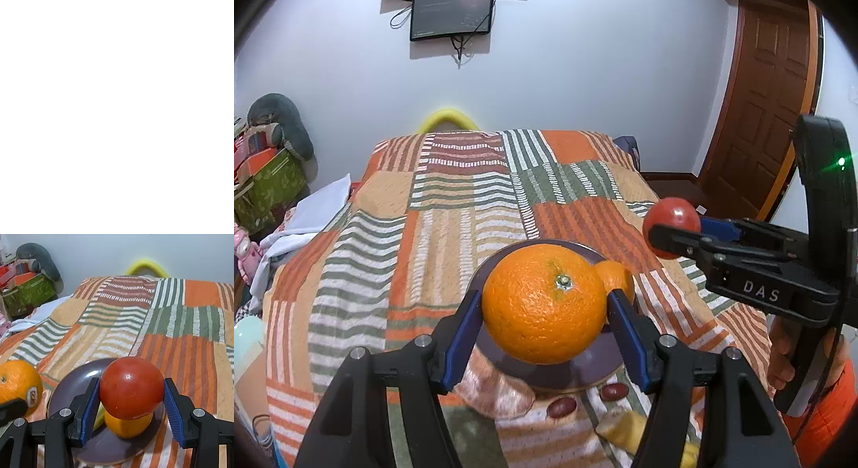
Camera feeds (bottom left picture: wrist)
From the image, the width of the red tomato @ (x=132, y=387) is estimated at four centimetres.
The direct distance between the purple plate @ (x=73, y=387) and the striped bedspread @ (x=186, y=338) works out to twenty-six centimetres.
